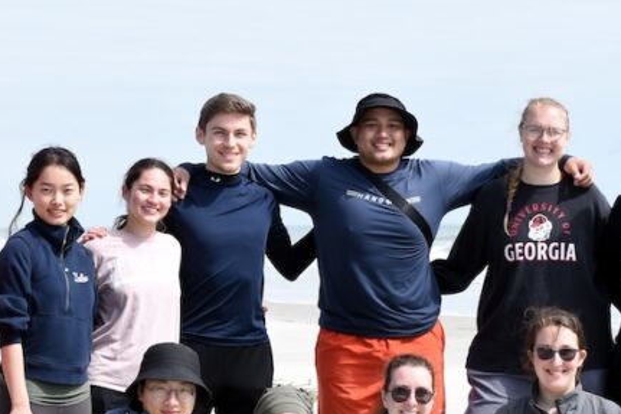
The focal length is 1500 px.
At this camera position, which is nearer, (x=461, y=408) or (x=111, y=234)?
(x=111, y=234)

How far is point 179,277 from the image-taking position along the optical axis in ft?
18.8

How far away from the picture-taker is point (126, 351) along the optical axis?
5.45 metres

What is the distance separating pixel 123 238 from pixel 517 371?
1.61 metres

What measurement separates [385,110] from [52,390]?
170 centimetres

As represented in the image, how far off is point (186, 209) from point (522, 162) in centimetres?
135

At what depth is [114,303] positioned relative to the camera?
547 centimetres

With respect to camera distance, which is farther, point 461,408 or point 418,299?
point 461,408

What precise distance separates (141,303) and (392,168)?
117 centimetres

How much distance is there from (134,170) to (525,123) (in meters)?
1.52

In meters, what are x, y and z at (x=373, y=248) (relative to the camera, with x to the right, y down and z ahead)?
(0.25, 0.16, 5.78)

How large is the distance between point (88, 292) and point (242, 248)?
67 cm

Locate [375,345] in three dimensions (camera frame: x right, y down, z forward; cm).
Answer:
(25, 53, 576)

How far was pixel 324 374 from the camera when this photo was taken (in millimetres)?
5864

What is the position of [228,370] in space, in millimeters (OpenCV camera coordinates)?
(-312, 619, 5688)

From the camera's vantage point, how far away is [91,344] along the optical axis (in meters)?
5.44

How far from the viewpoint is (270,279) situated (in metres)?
28.4

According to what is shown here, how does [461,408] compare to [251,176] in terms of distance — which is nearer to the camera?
[251,176]

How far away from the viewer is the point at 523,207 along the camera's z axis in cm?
584

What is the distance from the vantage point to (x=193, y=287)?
18.8ft

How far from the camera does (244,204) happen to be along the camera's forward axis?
19.2 feet
